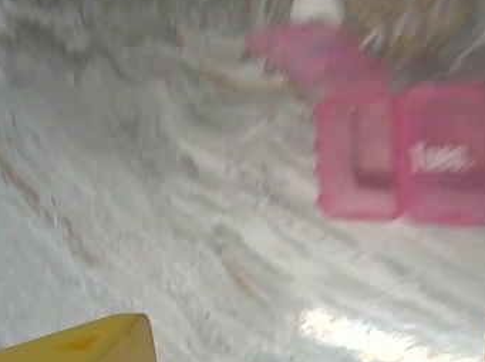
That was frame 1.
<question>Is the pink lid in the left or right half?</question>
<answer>Right.</answer>
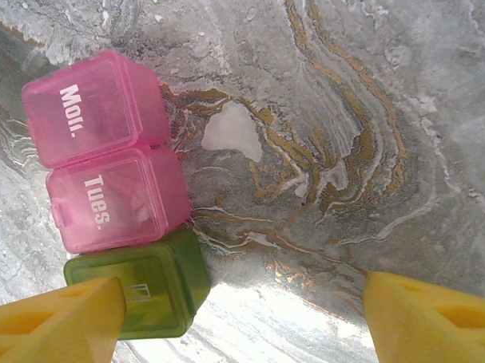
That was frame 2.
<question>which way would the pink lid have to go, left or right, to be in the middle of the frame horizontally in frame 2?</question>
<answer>Right.</answer>
